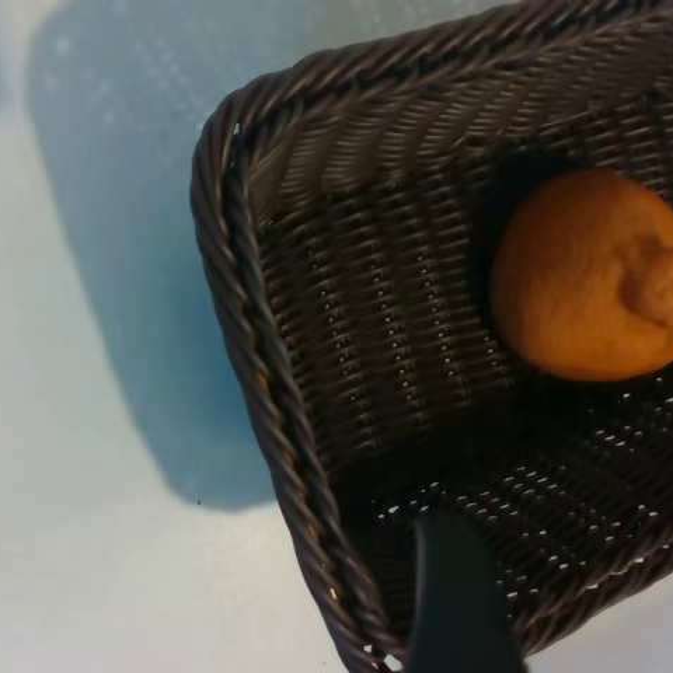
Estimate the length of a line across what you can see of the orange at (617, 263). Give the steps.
True size ≈ 8.9 cm
Endpoints: (522, 358), (672, 209)
Size in pixels = √((672 - 522)² + (358 - 209)²) = 211 px
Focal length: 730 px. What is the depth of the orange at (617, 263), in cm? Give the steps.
Depth = focal length × true size / size in pixels = 730 × 8.9 / 211 = 30.8 cm
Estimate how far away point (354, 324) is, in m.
0.33
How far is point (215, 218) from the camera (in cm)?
22.0
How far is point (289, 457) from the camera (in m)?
0.24
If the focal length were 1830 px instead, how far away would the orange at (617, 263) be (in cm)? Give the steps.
Depth = focal length × true size / size in pixels = 1830 × 8.9 / 211 = 77.2 cm
